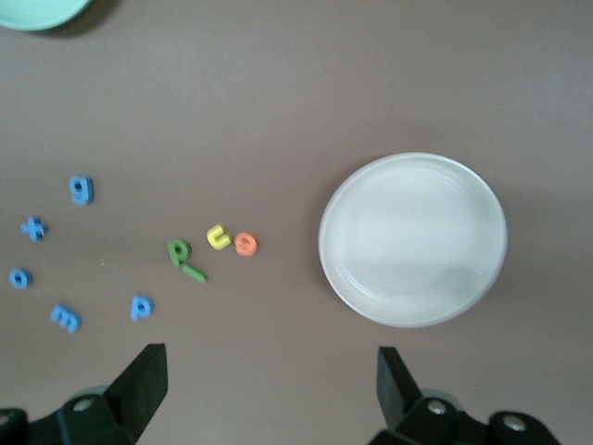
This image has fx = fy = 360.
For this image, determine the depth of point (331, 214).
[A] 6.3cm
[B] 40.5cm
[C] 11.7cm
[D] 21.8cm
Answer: B
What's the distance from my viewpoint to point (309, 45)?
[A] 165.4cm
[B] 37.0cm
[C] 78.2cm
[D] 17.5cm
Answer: B
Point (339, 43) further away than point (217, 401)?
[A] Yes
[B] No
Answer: B
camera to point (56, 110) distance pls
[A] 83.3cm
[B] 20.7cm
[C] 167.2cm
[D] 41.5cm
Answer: D
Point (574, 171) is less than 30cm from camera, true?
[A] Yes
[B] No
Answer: B
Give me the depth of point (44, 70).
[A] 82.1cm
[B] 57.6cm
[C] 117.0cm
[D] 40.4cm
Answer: D
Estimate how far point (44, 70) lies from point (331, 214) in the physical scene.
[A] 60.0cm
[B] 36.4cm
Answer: B
